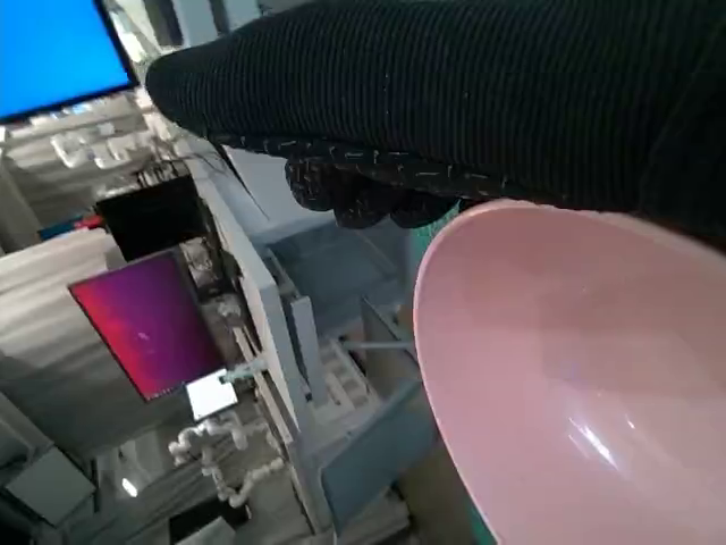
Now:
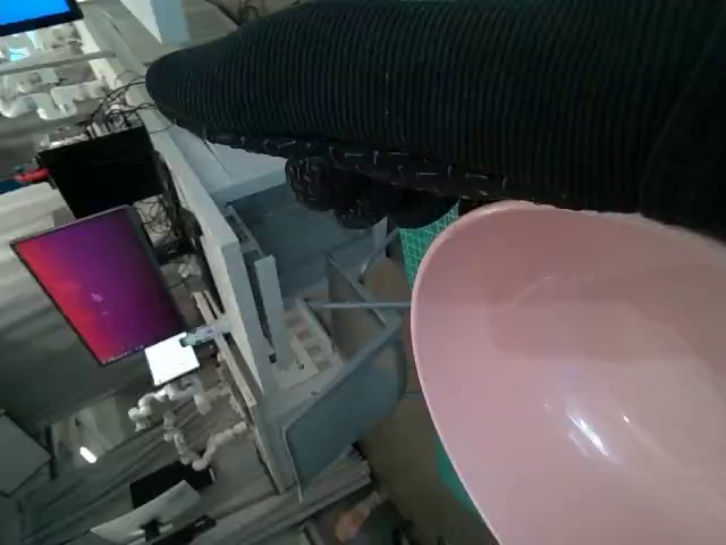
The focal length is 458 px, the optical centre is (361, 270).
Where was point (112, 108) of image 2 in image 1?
[163, 158]
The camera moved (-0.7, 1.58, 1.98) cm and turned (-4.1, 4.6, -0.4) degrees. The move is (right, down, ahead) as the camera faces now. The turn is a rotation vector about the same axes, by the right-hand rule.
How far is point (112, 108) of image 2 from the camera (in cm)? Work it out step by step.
Same point in image 1: (163, 158)
Lens distortion: small
With the camera's turn undone = (163, 158) rotated by (4.1, -4.6, 0.4) degrees = (114, 116)
Shift in y = 116 - 108 = 8 px, too small to triangulate
Depth ≈ 126.6 cm
